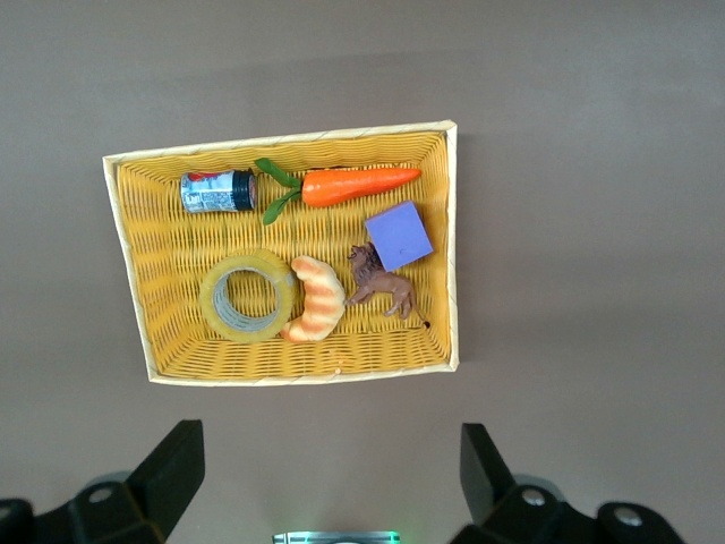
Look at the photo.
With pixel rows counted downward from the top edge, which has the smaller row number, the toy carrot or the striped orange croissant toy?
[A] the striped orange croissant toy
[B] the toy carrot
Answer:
[B] the toy carrot
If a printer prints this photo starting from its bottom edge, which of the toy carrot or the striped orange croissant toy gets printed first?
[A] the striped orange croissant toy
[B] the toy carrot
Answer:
[A] the striped orange croissant toy
